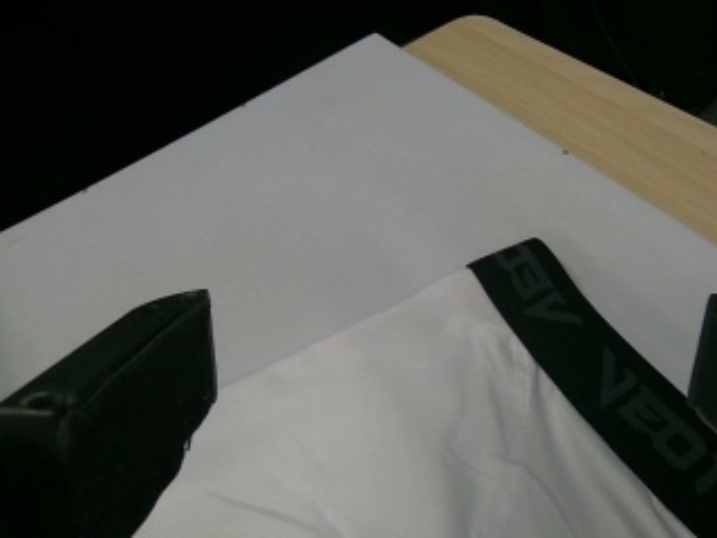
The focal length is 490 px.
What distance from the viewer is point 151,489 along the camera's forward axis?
67mm

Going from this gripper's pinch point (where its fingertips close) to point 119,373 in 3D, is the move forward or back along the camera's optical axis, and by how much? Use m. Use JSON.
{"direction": "back", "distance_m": 0.051}

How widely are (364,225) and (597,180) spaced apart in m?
0.13

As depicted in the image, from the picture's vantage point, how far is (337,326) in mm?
241

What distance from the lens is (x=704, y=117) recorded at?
113.5 centimetres

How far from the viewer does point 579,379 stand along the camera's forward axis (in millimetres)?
193

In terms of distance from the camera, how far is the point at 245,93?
17.43 inches

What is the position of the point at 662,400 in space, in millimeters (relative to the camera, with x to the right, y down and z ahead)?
(118, 51, 178)

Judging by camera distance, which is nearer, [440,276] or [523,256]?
[523,256]

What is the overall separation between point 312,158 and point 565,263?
17.3 cm

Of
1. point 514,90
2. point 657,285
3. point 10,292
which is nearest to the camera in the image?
point 657,285

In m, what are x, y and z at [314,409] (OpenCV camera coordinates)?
(-0.019, 0.062, 0.217)

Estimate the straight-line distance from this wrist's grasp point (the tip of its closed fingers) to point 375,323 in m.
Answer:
0.12

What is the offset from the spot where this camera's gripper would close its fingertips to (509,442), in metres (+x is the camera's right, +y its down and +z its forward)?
(0.041, 0.062, 0.076)

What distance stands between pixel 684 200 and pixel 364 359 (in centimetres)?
20.3

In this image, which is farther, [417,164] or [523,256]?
[417,164]

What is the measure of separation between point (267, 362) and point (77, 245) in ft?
0.55

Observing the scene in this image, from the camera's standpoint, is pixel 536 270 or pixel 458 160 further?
pixel 458 160

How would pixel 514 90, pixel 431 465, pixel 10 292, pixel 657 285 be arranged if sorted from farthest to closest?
pixel 514 90 > pixel 10 292 > pixel 657 285 > pixel 431 465

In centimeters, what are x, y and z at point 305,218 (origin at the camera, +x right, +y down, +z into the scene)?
(-3.0, -3.0, 28.9)

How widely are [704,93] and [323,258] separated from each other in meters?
1.34

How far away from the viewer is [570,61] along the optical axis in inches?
13.94

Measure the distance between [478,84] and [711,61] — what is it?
114.2 centimetres

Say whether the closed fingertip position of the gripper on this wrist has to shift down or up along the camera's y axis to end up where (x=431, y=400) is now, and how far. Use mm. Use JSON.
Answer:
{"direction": "down", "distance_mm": 49}

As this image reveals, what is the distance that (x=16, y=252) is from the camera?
329 millimetres

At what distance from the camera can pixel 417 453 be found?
194 mm

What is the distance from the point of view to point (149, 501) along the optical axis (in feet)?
0.22
